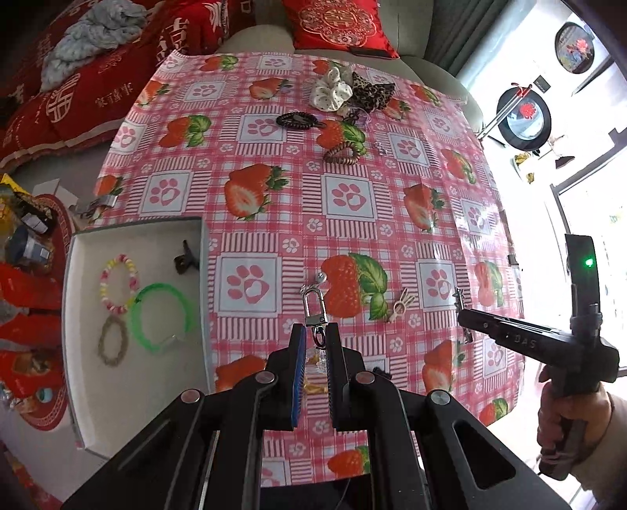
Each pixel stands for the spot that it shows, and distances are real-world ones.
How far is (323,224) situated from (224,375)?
21.4cm

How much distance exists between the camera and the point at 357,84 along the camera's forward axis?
0.345 meters

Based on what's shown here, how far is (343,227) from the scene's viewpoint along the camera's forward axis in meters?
0.304

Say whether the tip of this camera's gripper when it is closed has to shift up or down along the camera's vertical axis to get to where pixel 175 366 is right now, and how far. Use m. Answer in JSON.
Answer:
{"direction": "down", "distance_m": 0.072}

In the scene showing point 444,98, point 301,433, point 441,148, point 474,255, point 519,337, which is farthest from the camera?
point 444,98

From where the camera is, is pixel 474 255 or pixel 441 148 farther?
pixel 441 148

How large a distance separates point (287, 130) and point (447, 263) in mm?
317

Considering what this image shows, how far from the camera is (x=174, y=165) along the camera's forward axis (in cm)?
28.1

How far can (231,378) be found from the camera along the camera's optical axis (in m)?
0.231

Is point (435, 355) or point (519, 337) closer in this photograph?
point (519, 337)

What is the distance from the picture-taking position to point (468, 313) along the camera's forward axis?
0.211m

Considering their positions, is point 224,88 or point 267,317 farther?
point 224,88

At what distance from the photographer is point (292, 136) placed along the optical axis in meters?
0.330

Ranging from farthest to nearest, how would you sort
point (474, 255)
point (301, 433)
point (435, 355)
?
point (474, 255), point (435, 355), point (301, 433)

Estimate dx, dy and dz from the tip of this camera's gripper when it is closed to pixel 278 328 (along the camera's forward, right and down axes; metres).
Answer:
(0.126, -0.041, 0.031)

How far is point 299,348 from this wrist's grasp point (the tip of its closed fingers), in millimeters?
33

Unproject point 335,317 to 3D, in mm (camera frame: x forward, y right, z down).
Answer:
(271, 22, 56)

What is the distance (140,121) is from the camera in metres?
0.289

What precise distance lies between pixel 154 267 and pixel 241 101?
0.313 metres

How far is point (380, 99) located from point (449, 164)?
183mm

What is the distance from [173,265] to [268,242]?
117 mm

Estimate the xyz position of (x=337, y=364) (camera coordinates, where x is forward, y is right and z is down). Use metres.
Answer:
(0.088, 0.008, 0.037)

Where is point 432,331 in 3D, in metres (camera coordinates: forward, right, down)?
(0.290, 0.157, 0.085)

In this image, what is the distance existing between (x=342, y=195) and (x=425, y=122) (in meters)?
0.309

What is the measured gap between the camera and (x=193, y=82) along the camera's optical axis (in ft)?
1.094

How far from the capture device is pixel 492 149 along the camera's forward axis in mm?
1419

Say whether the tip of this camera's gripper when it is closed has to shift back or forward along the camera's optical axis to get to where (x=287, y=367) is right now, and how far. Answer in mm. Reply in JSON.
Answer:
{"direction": "back", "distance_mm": 43}
